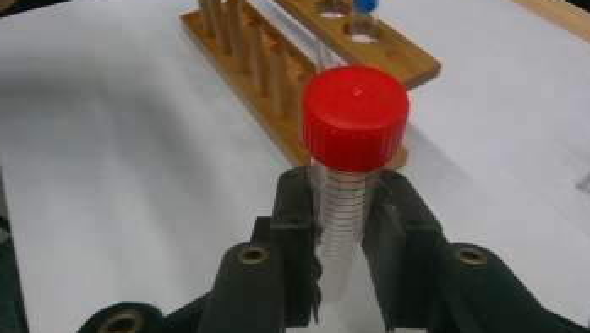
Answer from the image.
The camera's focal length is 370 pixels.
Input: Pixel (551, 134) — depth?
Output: Roughly 279 millimetres
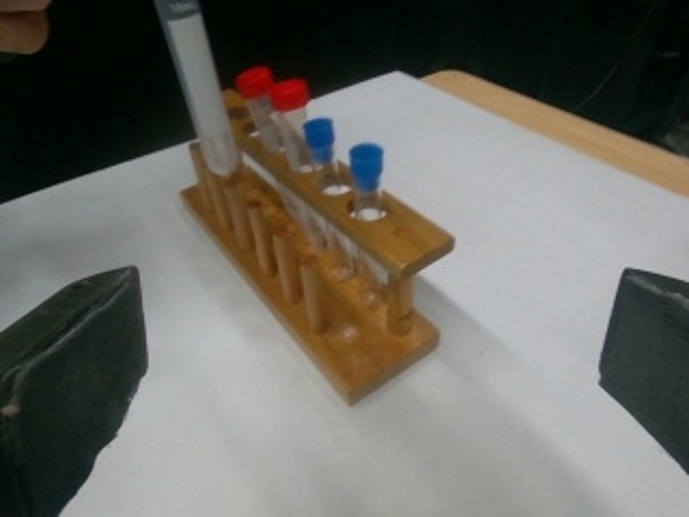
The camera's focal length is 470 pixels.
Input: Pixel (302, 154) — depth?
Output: Roughly 272 millimetres
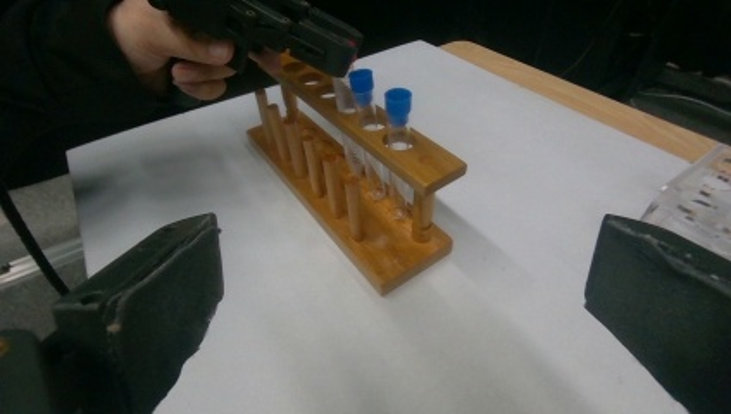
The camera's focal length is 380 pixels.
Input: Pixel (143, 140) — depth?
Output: Roughly 420 millimetres
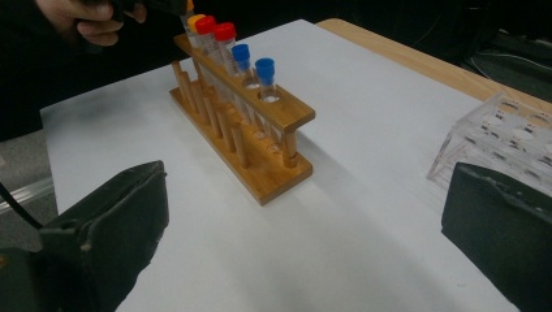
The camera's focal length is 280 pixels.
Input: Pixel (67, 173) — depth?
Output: Roughly 330 millimetres
